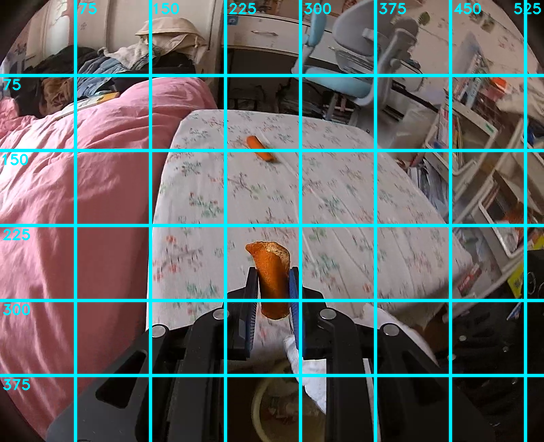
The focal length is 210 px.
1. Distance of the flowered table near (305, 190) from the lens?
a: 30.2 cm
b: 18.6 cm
a
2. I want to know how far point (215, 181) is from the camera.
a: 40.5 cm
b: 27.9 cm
b
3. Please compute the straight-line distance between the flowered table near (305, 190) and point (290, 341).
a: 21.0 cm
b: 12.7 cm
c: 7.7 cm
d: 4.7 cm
a
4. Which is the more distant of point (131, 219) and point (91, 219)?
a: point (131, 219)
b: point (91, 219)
a
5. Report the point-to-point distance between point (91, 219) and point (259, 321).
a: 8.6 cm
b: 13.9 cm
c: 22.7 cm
c
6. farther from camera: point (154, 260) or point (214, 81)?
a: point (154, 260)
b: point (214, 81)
b
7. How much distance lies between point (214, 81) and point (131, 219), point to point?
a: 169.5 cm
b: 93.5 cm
b
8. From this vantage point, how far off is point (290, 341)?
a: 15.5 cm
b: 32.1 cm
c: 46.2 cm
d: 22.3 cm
a
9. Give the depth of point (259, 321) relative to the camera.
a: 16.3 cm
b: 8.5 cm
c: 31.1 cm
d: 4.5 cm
a
